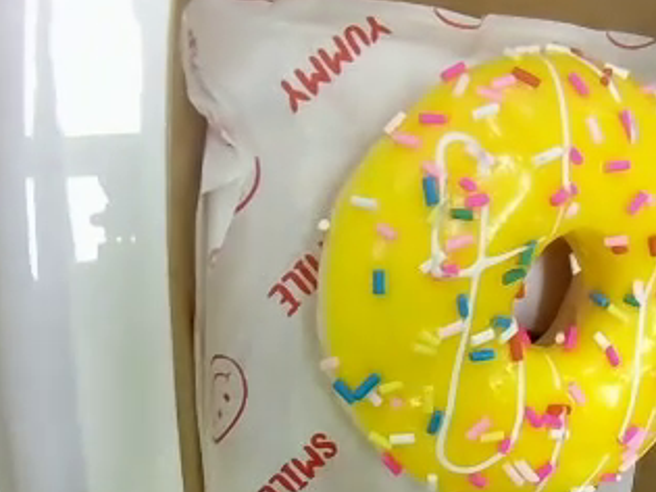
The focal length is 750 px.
Prompt: Need depth of the printed paper liner located at (269, 303) from the camera.
Options: 0.154 meters | 0.632 meters | 0.312 meters
Response: 0.154 meters

Prompt: depth from camera for the holder located at (200, 242)
Options: 0.145 meters | 0.041 meters | 0.271 meters | 0.077 meters
Response: 0.145 meters

Prompt: I'm trying to figure out if the spot at pixel (144, 307) or the yellow donut located at (457, 326) is closer to the camera. Which?
Options: the spot at pixel (144, 307) | the yellow donut located at (457, 326)
Response: the yellow donut located at (457, 326)

Prompt: depth from camera for the spot at pixel (244, 286)
Options: 0.152 meters | 0.076 meters
Response: 0.152 meters

Prompt: how far away is the spot at pixel (192, 11) from the camera in this shot
Options: 0.135 meters | 0.065 meters
Response: 0.135 meters

Prompt: Does the spot at pixel (590, 451) lie farther from the camera than the spot at pixel (421, 490)?
Options: Yes | No
Response: No

Prompt: From where this photo was taken, how far away is the spot at pixel (303, 311)?
Options: 0.156 meters | 0.255 meters
Response: 0.156 meters

Prompt: What depth does the camera see the spot at pixel (30, 124) at?
Options: 0.341 meters | 0.139 meters | 0.218 meters | 0.535 meters
Response: 0.139 meters

